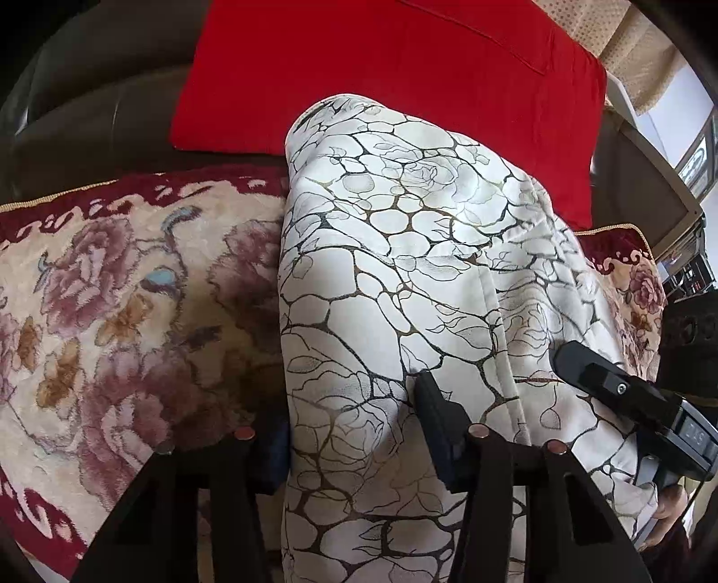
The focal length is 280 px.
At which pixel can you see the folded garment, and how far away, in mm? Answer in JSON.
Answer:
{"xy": [395, 323], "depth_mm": 123}

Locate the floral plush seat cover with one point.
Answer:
(112, 314)

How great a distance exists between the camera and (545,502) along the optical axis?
0.153ft

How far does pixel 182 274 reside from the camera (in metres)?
0.18

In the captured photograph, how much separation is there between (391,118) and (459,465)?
22.7cm

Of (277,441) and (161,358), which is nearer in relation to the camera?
(277,441)

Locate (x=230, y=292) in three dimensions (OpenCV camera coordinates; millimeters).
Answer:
(-92, -12, 185)

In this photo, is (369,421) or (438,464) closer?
(438,464)

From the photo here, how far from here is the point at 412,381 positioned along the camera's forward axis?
0.373 ft

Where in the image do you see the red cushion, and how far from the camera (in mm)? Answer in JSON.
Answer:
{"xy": [404, 76], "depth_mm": 303}

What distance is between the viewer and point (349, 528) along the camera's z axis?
3.34 inches

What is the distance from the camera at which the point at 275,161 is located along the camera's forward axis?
0.975 feet

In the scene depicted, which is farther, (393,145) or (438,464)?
(393,145)

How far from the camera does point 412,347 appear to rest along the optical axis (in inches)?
4.82

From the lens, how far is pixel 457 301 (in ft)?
0.48

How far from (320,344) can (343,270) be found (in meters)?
0.04

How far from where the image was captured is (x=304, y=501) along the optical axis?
88 mm

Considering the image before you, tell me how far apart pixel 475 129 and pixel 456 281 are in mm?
384

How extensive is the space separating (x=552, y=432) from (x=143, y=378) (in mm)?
246

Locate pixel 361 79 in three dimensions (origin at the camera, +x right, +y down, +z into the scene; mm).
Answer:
(6, -327, 291)
